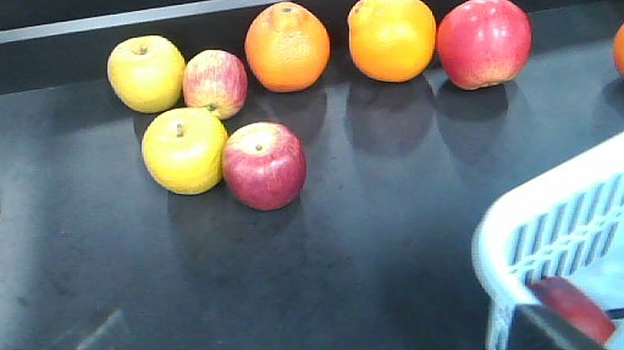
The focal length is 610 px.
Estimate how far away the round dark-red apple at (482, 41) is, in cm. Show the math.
Actual size ≈ 9.1 cm
Edge pixels: (440, 56), (530, 26)
Size in pixels = √((530 - 440)² + (56 - 26)²) = 95 px
Depth = focal length · actual size / size in pixels = 610 · 9.1 / 95 = 58.4 cm
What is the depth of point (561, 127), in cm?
61.5
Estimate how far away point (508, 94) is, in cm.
65.3
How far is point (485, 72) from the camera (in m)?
0.609
